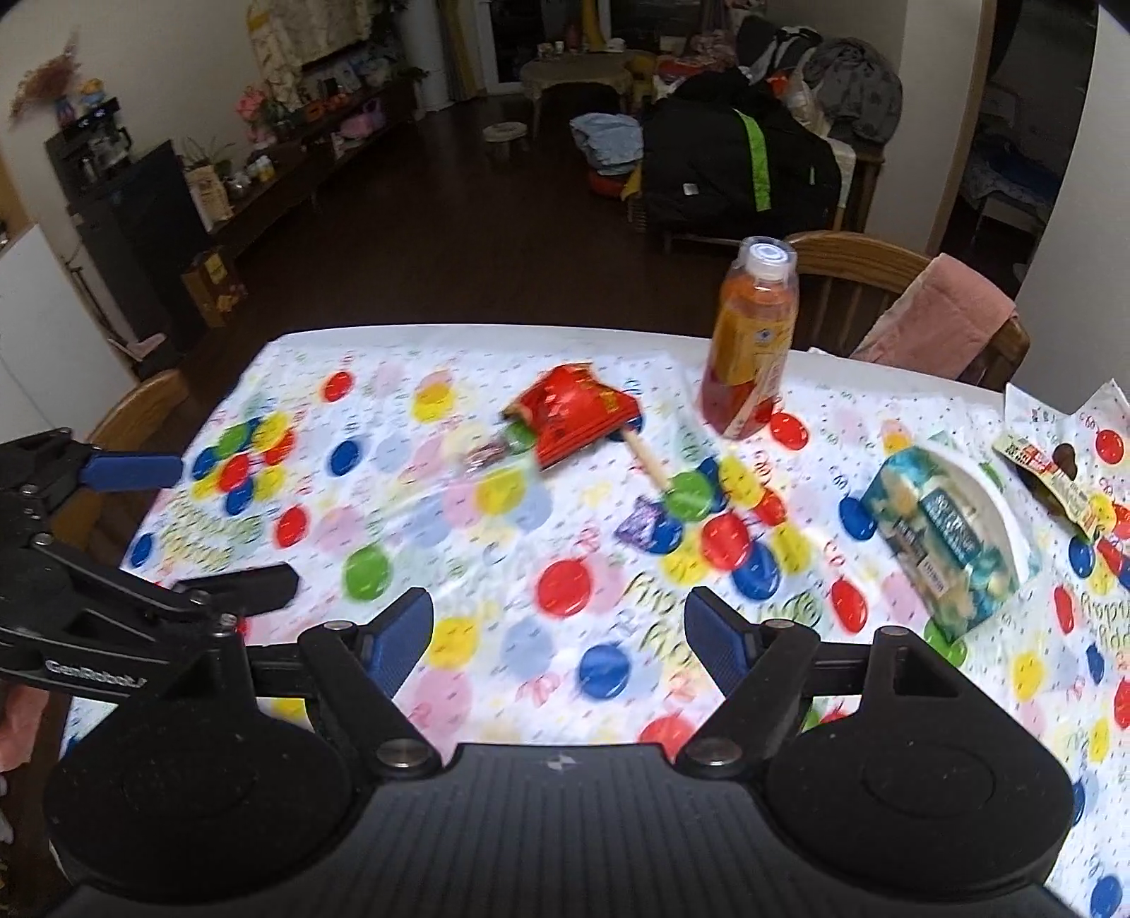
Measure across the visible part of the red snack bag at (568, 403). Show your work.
Real size: about 7.5 cm
Endpoints: (550, 369), (591, 444)
Apparent size = sqrt((591 - 550)^2 + (444 - 369)^2) = 85 px
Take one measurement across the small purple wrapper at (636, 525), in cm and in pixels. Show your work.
Real size: about 4.0 cm
Endpoints: (629, 544), (648, 500)
Apparent size = sqrt((648 - 629)^2 + (544 - 500)^2) = 48 px
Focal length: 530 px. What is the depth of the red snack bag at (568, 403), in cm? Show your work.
Depth = focal length * real size / apparent size = 530 * 7.5 / 85 = 46.8 cm
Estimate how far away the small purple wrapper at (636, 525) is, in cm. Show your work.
Depth = focal length * real size / apparent size = 530 * 4.0 / 48 = 44.2 cm
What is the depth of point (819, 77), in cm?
135.4
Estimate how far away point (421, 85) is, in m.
3.41
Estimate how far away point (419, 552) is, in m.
0.43
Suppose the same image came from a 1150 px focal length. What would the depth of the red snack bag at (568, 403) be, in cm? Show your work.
Depth = focal length * real size / apparent size = 1150 * 7.5 / 85 = 101.5 cm
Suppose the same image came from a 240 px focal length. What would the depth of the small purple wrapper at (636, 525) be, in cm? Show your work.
Depth = focal length * real size / apparent size = 240 * 4.0 / 48 = 20.0 cm
